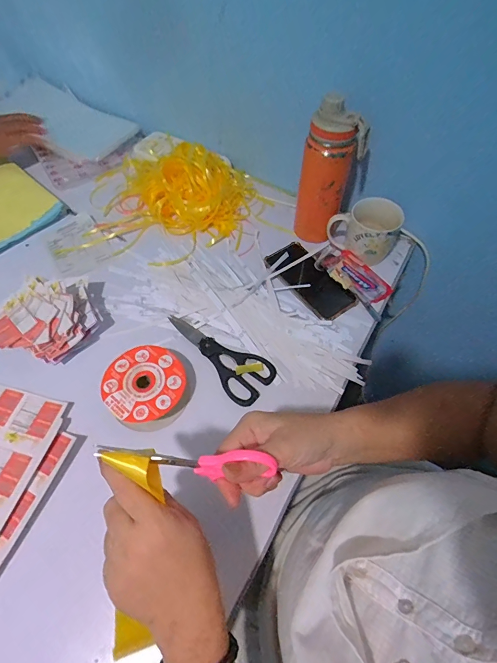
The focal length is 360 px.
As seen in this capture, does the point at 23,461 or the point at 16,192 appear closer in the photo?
the point at 23,461

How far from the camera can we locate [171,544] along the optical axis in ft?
0.907

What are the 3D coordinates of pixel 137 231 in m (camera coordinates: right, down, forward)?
(-0.215, -0.192, 0.688)

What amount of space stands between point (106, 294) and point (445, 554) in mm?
565

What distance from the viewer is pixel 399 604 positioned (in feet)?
0.804

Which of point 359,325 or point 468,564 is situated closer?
point 468,564

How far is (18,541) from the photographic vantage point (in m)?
0.414

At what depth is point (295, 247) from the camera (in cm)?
63.6

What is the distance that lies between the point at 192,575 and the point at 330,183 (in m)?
0.537

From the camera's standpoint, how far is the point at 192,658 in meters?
0.269

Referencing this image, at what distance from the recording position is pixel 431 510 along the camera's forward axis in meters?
0.257

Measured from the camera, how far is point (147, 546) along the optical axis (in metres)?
0.271

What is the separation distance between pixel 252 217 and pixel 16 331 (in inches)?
17.81

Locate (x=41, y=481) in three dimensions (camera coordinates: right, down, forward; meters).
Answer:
(-0.259, 0.189, 0.447)

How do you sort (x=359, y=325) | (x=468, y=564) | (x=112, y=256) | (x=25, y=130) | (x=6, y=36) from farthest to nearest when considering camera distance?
1. (x=6, y=36)
2. (x=25, y=130)
3. (x=112, y=256)
4. (x=359, y=325)
5. (x=468, y=564)

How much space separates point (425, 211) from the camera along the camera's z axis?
58.4cm

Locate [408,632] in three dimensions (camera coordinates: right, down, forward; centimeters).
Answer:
(10.5, 19.7, 23.3)

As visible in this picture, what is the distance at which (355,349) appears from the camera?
55.1 centimetres

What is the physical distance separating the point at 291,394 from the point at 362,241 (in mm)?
281

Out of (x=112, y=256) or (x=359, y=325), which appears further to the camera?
(x=112, y=256)

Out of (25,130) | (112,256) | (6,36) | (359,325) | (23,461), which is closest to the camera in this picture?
(23,461)

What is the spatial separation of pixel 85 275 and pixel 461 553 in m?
0.624

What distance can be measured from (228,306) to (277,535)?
1.120 ft
